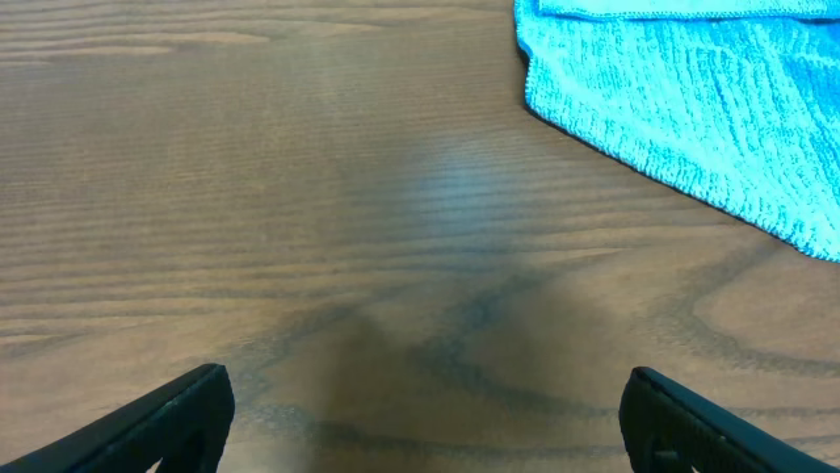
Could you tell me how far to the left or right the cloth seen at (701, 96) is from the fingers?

right by 168 mm

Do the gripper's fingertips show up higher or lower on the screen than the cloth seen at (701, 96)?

lower

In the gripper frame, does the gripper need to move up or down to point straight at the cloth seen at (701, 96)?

up

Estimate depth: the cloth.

about 254 mm

